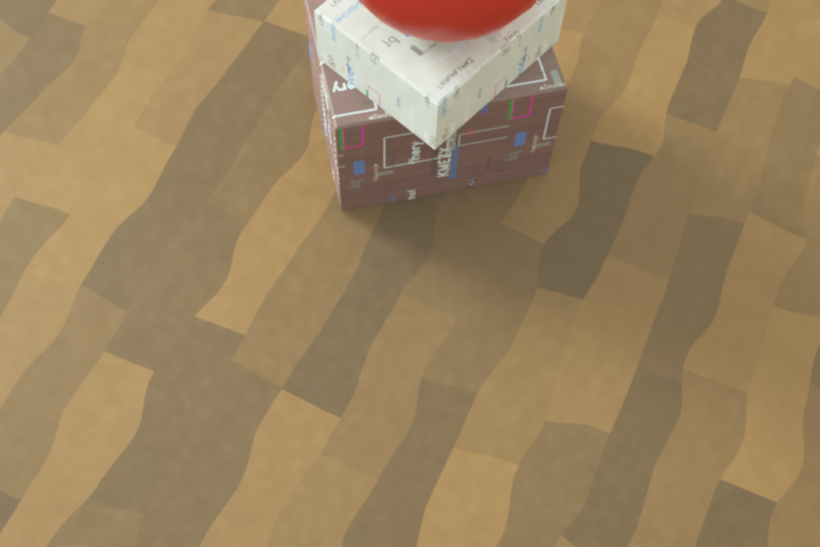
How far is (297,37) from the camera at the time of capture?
470 mm

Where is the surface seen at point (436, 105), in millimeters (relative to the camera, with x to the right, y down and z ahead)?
(9, -55, 350)

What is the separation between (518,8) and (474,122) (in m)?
0.069

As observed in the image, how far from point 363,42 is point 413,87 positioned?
0.082 ft

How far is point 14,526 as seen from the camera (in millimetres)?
368

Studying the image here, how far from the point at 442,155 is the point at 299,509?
0.143 metres

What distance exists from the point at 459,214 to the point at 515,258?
30 millimetres

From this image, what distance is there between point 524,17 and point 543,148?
6.7cm

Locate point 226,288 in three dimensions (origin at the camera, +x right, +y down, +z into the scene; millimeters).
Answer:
(-71, 6, 412)

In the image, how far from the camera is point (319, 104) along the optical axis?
0.438 meters

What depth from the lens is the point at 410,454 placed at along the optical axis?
383mm

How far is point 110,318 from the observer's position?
1.330 ft

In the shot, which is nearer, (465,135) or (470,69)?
(470,69)

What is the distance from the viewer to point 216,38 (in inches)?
18.47

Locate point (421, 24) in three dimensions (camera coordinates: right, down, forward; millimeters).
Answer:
(4, -77, 329)

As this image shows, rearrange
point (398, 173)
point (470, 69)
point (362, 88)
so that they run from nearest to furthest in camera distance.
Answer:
point (470, 69)
point (362, 88)
point (398, 173)

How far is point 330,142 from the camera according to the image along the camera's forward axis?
1.350 ft

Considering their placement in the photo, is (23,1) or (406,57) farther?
(23,1)

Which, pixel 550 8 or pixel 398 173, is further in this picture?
pixel 398 173

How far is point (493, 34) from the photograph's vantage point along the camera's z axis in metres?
0.364

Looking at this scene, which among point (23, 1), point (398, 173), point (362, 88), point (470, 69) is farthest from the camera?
point (23, 1)

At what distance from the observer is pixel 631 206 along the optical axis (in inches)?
17.05

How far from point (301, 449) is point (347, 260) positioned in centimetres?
7.9
